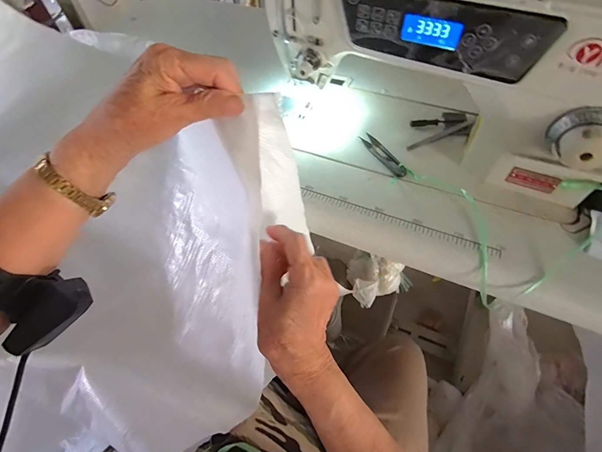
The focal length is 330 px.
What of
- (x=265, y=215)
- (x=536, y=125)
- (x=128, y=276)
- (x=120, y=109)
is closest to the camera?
(x=120, y=109)

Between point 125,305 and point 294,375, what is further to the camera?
point 125,305

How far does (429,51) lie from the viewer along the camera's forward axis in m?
0.34

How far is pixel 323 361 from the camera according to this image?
0.28 meters

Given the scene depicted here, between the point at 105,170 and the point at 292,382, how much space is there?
0.746 feet

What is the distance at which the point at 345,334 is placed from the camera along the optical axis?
36.95 inches

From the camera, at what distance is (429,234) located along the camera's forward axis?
1.318ft

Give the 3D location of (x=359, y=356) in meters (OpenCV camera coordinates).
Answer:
(0.104, 0.234, 0.589)

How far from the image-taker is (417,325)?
3.184 feet

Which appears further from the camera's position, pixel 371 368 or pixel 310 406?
pixel 371 368

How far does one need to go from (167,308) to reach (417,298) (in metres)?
0.82

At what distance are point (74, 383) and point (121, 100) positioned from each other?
0.31 meters

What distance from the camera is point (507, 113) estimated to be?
1.235 feet

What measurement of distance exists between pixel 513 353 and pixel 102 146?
965mm

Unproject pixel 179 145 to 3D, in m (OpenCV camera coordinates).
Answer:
(-0.165, -0.110, 0.446)

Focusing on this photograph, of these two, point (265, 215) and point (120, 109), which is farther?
point (265, 215)

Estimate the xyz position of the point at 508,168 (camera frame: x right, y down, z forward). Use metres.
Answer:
(0.260, -0.072, 0.410)

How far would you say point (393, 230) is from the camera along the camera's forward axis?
411 millimetres

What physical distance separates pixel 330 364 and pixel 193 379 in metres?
0.18

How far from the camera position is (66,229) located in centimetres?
26.2

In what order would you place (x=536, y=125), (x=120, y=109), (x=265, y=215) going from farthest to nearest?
(x=536, y=125) → (x=265, y=215) → (x=120, y=109)

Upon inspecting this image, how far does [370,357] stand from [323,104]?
1.396ft

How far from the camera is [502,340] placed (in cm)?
84.6
